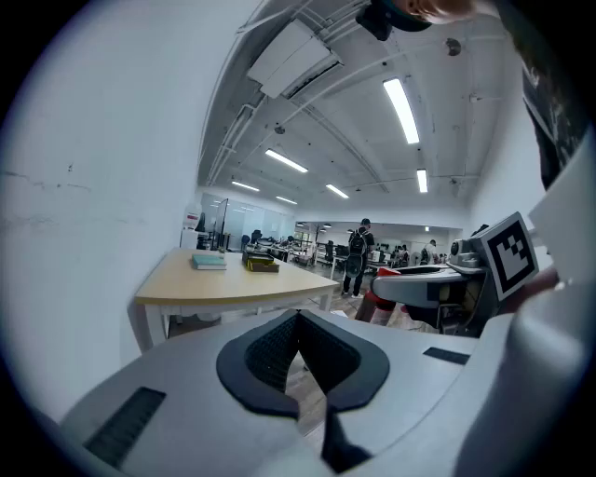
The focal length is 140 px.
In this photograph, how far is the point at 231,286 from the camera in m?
0.575

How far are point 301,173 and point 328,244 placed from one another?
10.343ft

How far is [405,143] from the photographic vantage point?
7.961 ft

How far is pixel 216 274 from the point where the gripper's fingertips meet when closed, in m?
0.733

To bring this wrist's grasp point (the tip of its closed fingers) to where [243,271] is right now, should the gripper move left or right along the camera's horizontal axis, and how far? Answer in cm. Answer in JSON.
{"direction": "left", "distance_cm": 35.3}

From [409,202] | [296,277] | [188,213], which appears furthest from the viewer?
[409,202]

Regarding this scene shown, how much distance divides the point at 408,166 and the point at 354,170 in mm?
1759

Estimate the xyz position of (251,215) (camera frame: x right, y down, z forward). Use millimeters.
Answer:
(-2143, -1050, 6265)

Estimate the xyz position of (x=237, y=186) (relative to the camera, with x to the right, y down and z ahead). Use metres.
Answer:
(-2.679, -2.293, 5.757)

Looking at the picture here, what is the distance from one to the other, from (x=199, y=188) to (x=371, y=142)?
6325 millimetres

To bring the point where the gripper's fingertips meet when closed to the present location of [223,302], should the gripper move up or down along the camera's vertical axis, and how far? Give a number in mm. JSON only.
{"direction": "down", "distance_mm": 184}

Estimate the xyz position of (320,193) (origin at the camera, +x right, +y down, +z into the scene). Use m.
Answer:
(1.039, -2.090, 6.294)

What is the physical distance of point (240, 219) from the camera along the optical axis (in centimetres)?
609.6

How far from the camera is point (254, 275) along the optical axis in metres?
0.810

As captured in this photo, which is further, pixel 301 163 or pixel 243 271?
pixel 301 163

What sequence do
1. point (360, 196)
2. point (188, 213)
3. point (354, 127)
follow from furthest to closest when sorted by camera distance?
point (360, 196) > point (354, 127) > point (188, 213)

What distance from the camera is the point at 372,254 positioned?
10.216 ft

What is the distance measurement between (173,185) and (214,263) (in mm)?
743

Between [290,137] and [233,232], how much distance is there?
4.574 m

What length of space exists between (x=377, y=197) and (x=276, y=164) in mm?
4387

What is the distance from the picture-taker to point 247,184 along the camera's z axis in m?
5.707

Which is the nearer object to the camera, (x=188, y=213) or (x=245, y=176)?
(x=188, y=213)

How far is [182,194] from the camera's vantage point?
1.417 meters

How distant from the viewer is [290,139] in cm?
345.6

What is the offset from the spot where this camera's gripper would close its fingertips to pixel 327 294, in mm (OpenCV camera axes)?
(182, 319, 768)

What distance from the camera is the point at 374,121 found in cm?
215.6

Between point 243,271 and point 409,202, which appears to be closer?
point 243,271
